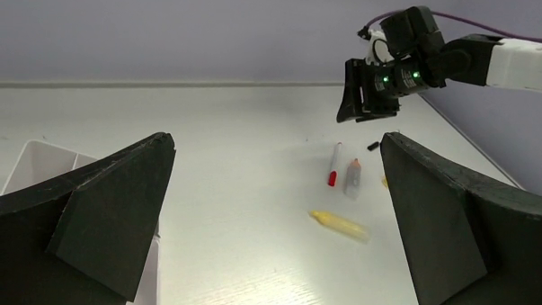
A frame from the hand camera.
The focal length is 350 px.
The white box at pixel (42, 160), relative to the gripper: left side or right side?

left

Estimate depth: the white box. [centimetres] No need to be exact.

around 40 centimetres

